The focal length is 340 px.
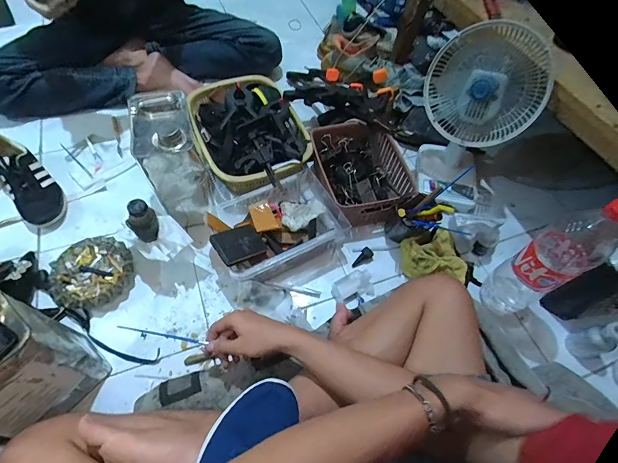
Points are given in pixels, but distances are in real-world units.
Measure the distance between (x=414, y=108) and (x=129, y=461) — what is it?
93.0cm

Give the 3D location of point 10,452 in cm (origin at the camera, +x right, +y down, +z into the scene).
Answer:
(-38.2, 28.3, 44.2)

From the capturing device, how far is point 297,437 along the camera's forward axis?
0.30 m

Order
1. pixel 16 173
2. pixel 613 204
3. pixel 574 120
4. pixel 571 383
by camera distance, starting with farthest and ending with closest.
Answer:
pixel 16 173 > pixel 571 383 > pixel 574 120 > pixel 613 204

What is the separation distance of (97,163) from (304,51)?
0.74 m

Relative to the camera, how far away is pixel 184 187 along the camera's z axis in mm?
669

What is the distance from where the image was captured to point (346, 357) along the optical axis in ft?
1.60

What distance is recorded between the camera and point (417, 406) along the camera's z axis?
0.33 meters

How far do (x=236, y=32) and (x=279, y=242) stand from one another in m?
0.63

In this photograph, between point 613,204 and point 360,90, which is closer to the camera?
point 613,204

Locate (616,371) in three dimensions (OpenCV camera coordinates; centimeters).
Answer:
(57.6, 26.2, 64.7)

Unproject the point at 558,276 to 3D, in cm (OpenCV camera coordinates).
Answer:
(40.0, 7.3, 55.3)

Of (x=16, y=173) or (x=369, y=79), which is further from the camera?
(x=369, y=79)

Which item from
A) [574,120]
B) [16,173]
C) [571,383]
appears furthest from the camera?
[16,173]

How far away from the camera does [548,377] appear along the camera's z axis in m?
0.63

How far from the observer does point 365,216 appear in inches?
30.29

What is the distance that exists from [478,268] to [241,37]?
2.829 ft

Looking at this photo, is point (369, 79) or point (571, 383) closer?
point (571, 383)

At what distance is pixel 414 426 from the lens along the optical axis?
316mm

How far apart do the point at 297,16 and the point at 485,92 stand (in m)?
0.86

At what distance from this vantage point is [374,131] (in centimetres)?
82.9

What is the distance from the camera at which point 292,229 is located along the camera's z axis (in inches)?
28.94

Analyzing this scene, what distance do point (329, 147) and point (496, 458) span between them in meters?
0.68
